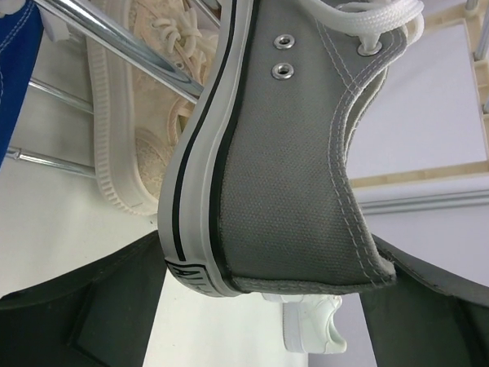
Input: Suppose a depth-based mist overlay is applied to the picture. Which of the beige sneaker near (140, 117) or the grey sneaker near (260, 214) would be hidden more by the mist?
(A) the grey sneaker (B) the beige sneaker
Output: (B) the beige sneaker
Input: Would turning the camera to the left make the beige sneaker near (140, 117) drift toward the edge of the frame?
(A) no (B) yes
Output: (A) no
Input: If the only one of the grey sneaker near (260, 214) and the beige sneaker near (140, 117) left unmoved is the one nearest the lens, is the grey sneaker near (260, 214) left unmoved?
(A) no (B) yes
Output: (B) yes
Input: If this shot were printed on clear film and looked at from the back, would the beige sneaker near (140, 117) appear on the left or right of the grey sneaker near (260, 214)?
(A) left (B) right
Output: (B) right
